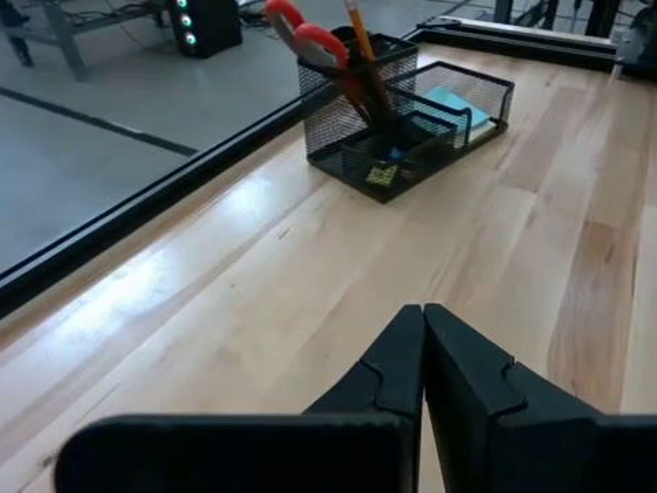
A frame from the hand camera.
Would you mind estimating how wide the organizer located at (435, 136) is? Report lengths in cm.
17.6 cm.
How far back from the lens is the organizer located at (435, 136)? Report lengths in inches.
16.5 in.
